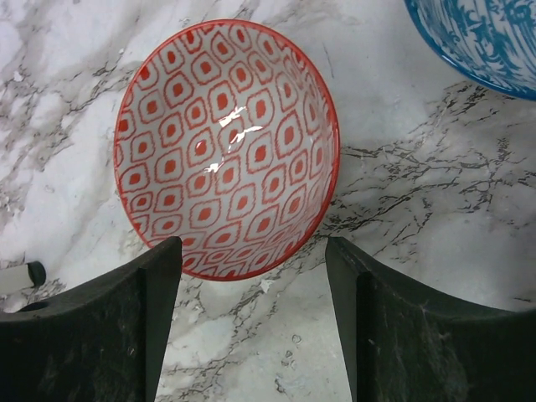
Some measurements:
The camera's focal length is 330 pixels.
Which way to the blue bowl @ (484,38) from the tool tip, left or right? right
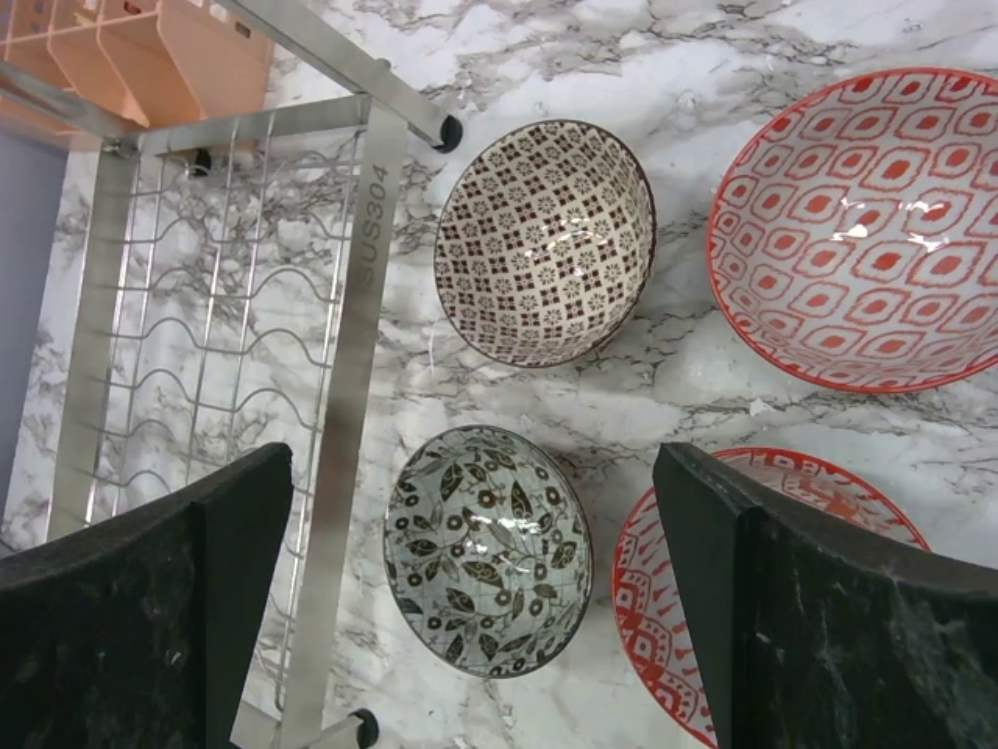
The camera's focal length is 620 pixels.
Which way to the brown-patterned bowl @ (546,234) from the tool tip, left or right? right
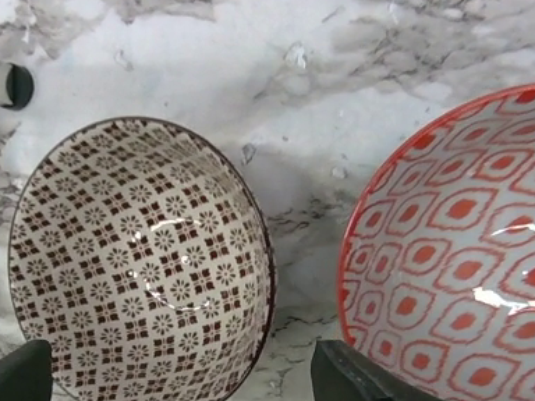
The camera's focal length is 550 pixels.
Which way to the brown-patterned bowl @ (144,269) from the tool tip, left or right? left
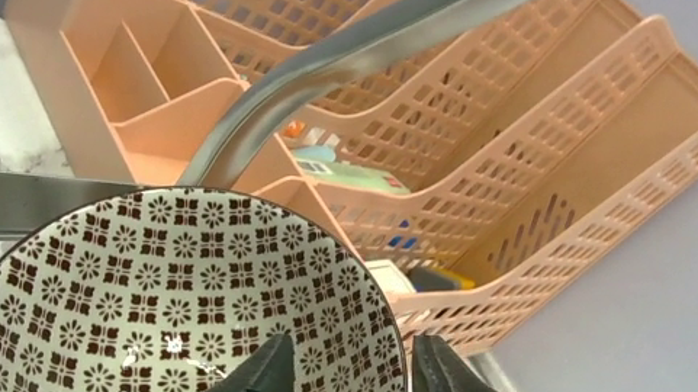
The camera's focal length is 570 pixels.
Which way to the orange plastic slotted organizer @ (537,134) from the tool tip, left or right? right
